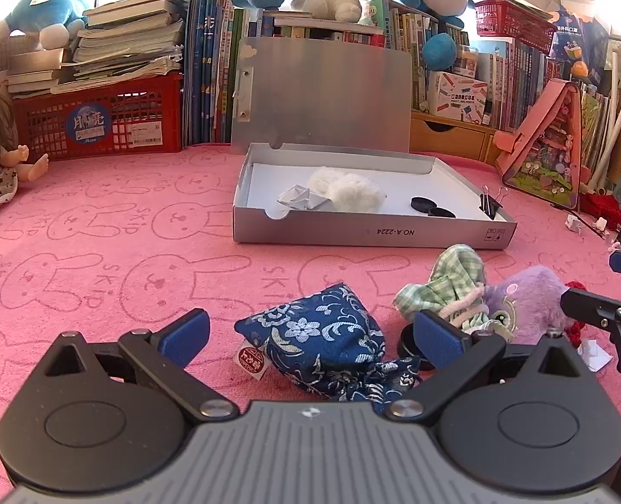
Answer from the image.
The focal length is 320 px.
Operator: In this image, which is closer: the blue floral pouch seen at (322, 346) or the pink cloth seen at (119, 234)?
Robot: the blue floral pouch
Operator: I need the actual distance from the spot at pixel (316, 154) to the pink cloth seen at (119, 234), not the on-screen one. Use metres.
Robot: ~0.299 m
Operator: Which one's further back, the open grey box seen at (373, 234) or the spot at pixel (128, 126)?
Robot: the spot at pixel (128, 126)
Operator: Is the separation between the spot at pixel (146, 90) and the camera under 1 m?
Robot: yes
Operator: The spot at pixel (316, 154) is how far from the camera? Use metres.
Robot: ~0.462 m
